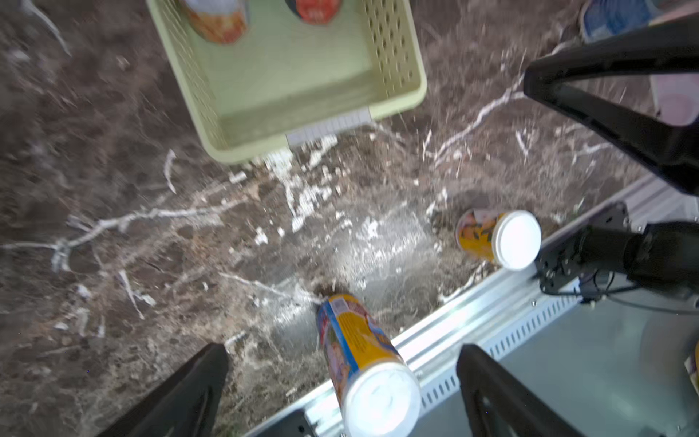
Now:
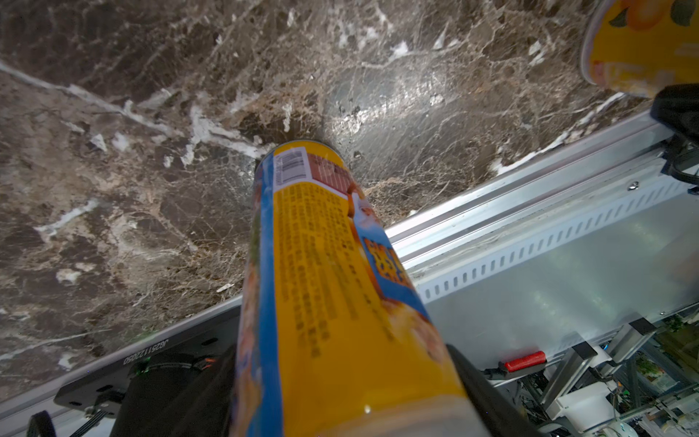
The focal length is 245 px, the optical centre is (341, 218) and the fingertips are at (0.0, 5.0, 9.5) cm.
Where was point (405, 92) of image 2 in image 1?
[384, 269]
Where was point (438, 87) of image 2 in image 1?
[398, 265]
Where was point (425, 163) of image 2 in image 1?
[401, 299]
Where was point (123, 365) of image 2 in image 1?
out of view
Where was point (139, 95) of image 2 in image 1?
[277, 282]
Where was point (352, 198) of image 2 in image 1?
[367, 316]
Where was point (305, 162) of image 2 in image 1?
[345, 303]
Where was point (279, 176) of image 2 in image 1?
[335, 310]
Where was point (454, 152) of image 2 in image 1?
[415, 292]
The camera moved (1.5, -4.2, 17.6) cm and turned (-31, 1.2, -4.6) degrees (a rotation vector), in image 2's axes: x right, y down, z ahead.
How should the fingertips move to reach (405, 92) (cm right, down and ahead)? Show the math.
Match in image 1: (384, 269)
Lens distortion: small, but non-square pixels can throw off triangulation
Depth by eye ≈ 14.6 cm
Right of the camera ≈ 3.8 cm
Down from the camera ≈ -7.0 cm
Offset = (right, down, depth) - fingertips = (3.8, -7.0, 14.6) - (0.0, 5.0, 9.5) = (3.8, -12.0, 5.1) cm
Between the fingers? no
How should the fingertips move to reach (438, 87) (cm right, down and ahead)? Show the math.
Match in image 1: (398, 265)
Lens distortion: small, but non-square pixels can throw off triangulation
Depth by eye ≈ 14.9 cm
Right of the camera ≈ 5.9 cm
Down from the camera ≈ -7.5 cm
Offset = (right, down, depth) - fingertips = (5.9, -7.5, 14.9) - (0.0, 5.0, 9.5) = (5.9, -12.5, 5.4) cm
Between the fingers? no
